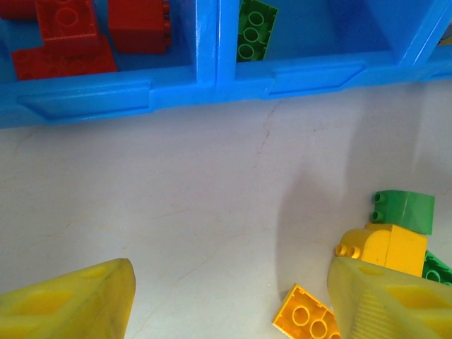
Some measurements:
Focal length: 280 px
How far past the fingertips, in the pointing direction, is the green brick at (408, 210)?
about 4.6 inches
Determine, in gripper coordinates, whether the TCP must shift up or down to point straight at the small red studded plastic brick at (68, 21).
up
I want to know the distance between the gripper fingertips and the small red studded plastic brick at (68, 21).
about 7.1 inches
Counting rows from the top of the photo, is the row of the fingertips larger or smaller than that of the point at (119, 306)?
smaller
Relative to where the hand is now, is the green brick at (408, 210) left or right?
right
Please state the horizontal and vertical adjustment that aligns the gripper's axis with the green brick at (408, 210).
5.7 inches to the right, then 2.1 inches down
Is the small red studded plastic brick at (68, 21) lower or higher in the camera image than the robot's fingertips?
higher
